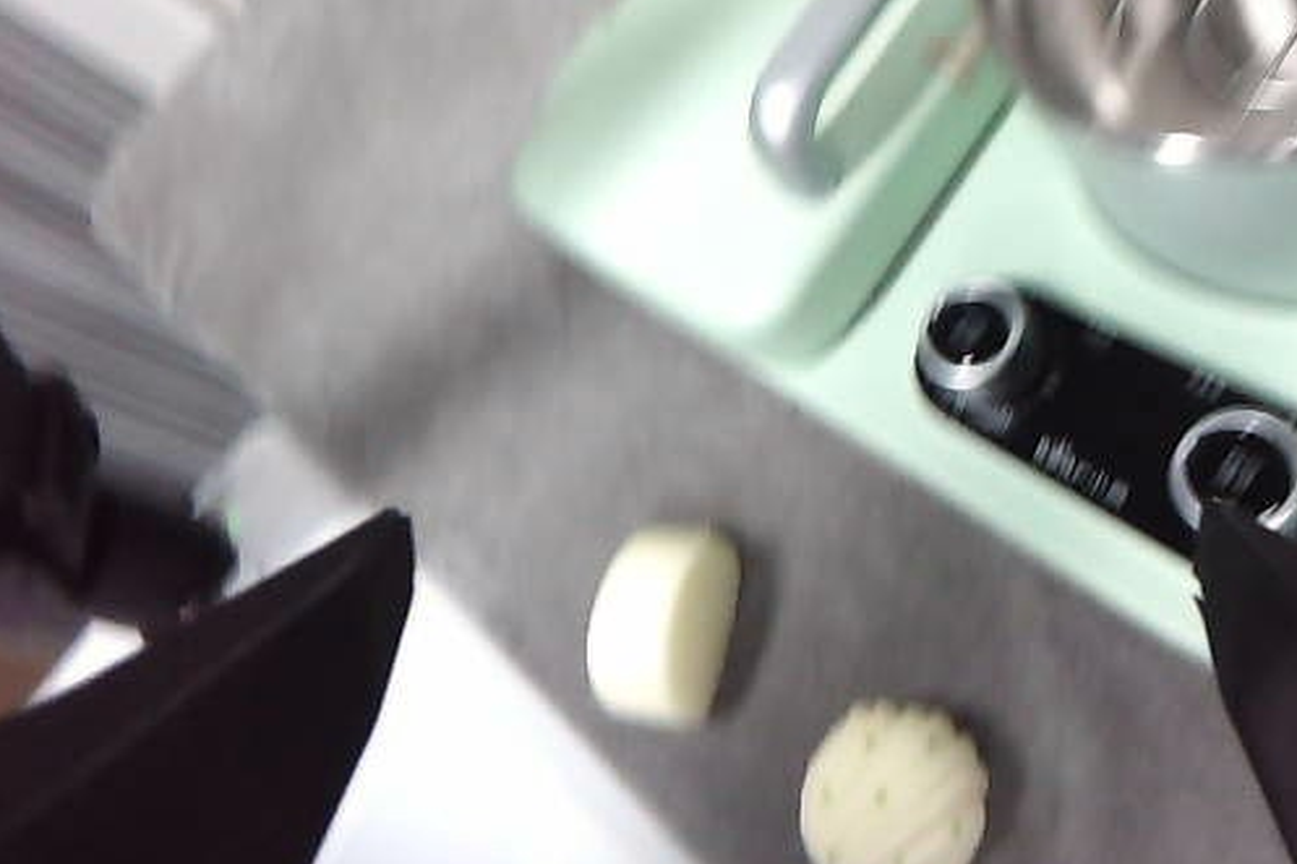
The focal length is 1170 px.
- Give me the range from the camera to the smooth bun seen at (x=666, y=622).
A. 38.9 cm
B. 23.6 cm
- A
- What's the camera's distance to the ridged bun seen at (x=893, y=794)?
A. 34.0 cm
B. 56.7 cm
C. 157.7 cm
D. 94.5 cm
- A
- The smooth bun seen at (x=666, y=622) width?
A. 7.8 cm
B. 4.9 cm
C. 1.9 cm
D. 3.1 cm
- B
